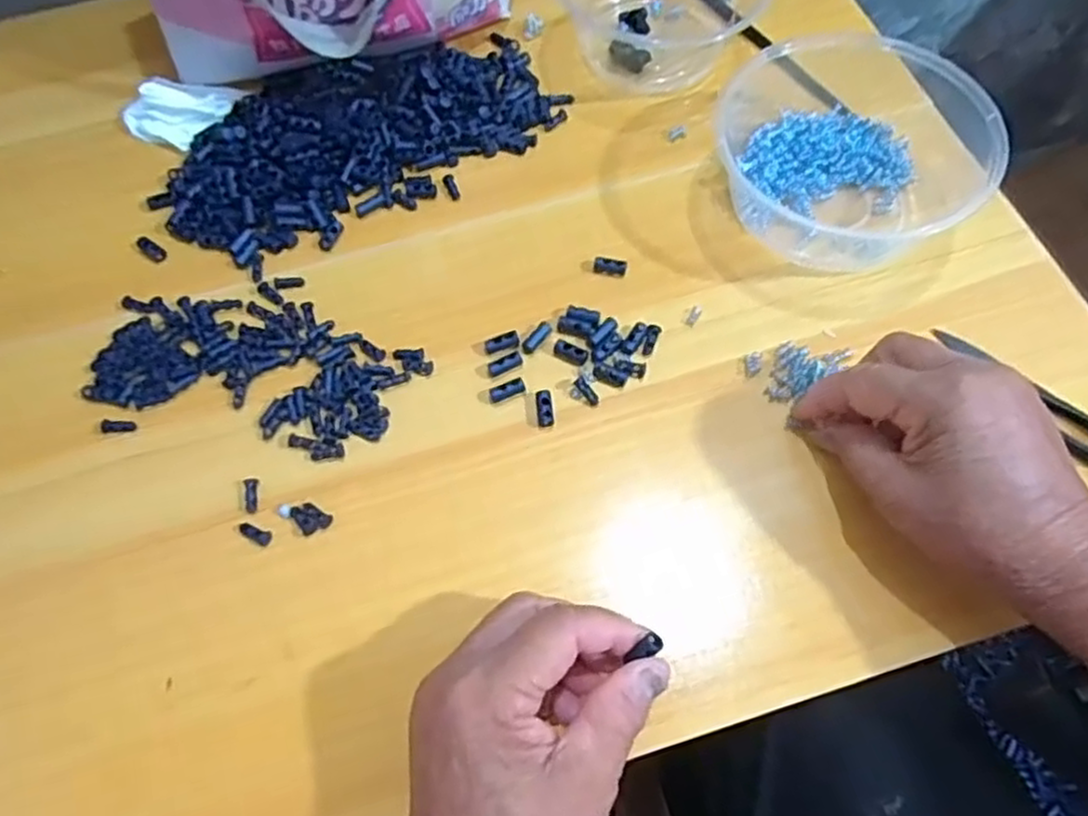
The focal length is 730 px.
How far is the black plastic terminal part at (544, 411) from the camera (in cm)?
37.5
